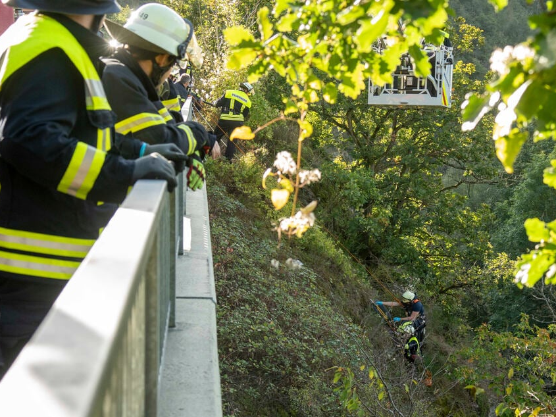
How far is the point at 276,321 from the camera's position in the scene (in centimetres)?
815

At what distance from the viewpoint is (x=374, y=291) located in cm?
1668

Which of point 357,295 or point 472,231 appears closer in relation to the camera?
point 357,295

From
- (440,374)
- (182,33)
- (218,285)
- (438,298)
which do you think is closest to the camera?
(182,33)

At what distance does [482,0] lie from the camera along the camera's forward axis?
50721 millimetres

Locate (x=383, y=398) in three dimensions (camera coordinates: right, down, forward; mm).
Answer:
(1339, 2407, 8396)

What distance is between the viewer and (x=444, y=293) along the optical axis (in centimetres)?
2350

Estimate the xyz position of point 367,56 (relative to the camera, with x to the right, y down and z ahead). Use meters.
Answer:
(0.34, -0.58, 2.55)

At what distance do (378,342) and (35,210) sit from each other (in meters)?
11.1

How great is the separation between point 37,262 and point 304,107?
4.09 feet

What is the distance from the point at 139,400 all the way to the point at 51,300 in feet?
2.44

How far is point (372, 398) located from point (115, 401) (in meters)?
7.19

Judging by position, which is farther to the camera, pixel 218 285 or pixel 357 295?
pixel 357 295

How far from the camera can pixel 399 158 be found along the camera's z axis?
77.7 feet

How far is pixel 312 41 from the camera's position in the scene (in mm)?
2462

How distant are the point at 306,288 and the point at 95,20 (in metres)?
8.31

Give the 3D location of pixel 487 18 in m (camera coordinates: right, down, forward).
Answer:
(16.44, -14.92, 52.15)

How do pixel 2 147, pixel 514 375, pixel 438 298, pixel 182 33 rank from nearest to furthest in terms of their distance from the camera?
pixel 2 147
pixel 182 33
pixel 514 375
pixel 438 298

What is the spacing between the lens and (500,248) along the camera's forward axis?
35.3 m

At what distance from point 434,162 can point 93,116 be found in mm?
21437

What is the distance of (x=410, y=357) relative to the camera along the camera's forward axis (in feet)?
41.7

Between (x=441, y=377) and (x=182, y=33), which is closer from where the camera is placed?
(x=182, y=33)

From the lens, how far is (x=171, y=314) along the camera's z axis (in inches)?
145
